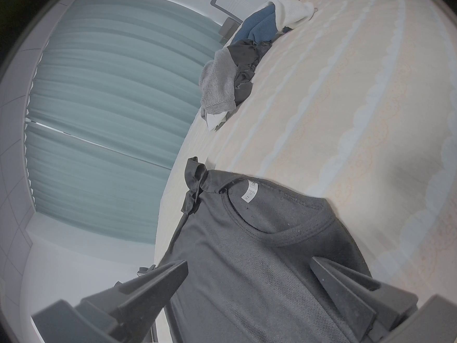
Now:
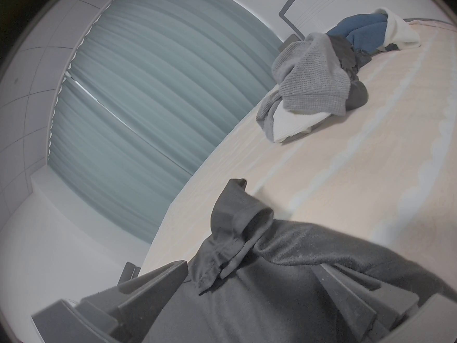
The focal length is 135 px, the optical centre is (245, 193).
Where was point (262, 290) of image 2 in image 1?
[206, 194]
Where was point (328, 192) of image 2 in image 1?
[224, 151]
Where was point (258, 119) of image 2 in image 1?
[202, 116]
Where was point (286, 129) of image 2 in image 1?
[214, 123]
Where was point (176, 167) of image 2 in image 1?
[155, 166]
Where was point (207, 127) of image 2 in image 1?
[172, 123]
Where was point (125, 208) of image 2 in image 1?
[121, 220]
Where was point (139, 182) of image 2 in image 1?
[127, 192]
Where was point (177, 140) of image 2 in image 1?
[149, 143]
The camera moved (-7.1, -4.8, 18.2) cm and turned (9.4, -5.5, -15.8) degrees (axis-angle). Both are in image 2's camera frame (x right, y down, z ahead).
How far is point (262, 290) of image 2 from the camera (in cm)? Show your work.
In image 1: (206, 194)
Lens distortion: too large to triangulate
Estimated depth ~ 9.1 cm
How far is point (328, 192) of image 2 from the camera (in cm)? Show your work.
In image 1: (224, 151)
Lens distortion: too large to triangulate
Estimated depth ~ 10.9 cm
